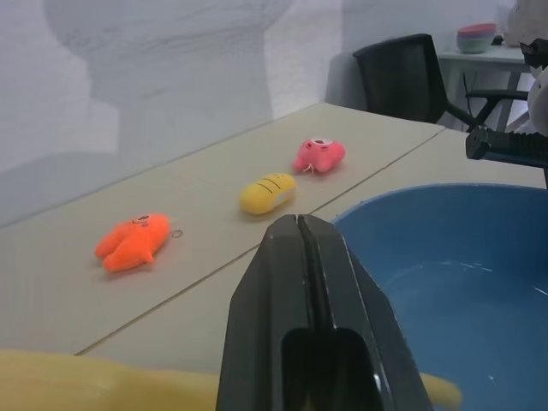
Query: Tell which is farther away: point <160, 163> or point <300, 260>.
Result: point <160, 163>
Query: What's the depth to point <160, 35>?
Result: 612 millimetres
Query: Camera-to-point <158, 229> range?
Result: 431 millimetres
